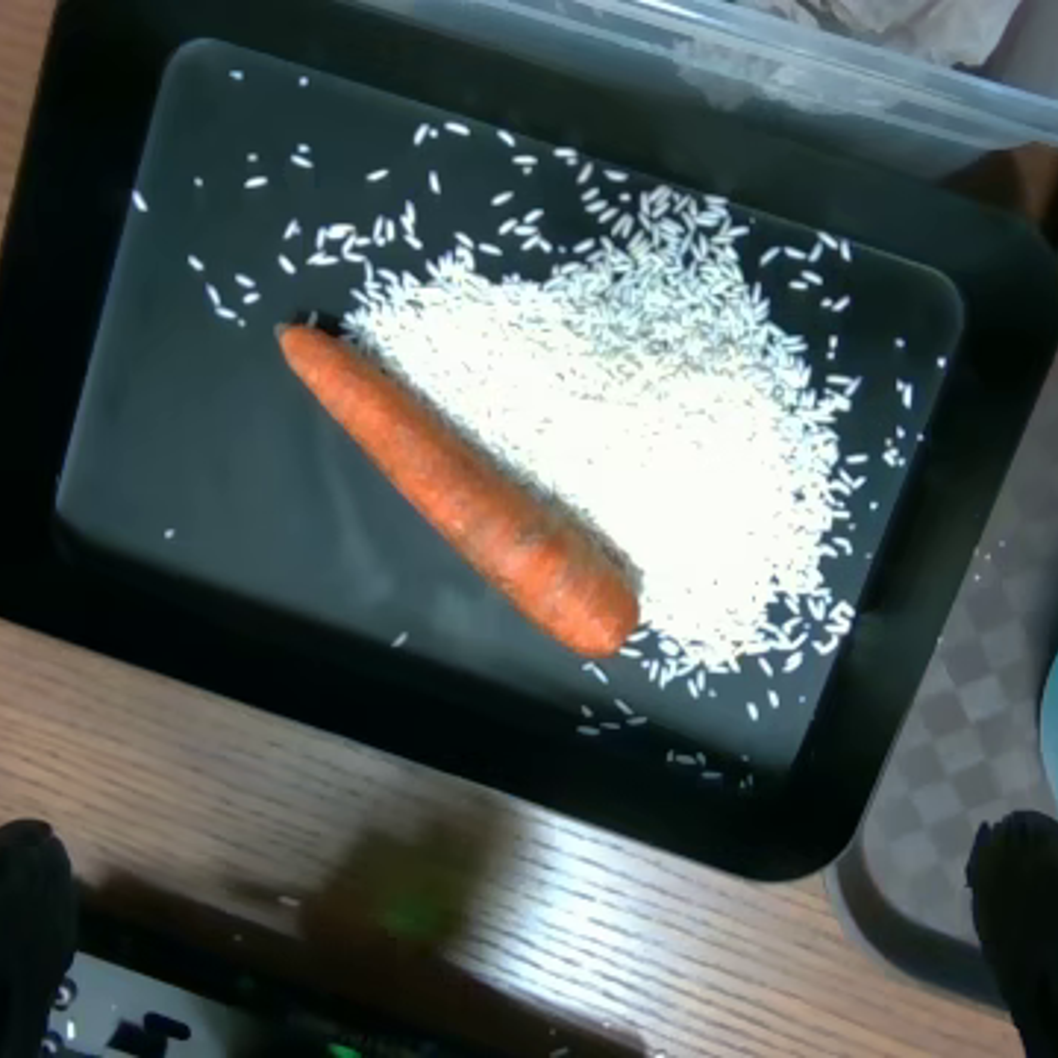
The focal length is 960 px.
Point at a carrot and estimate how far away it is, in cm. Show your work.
Location: (448, 483)
Endpoints: (281, 332), (631, 632)
Apparent size = sqrt((631 - 281)^2 + (632 - 332)^2) = 461 px
Real size: about 13.4 cm
Depth = focal length * real size / apparent size = 960 * 13.4 / 461 = 27.9 cm
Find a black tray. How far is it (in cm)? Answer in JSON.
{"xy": [204, 442], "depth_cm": 29.7}
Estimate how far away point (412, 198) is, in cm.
28.1
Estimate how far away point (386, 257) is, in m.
0.28
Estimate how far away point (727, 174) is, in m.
0.27
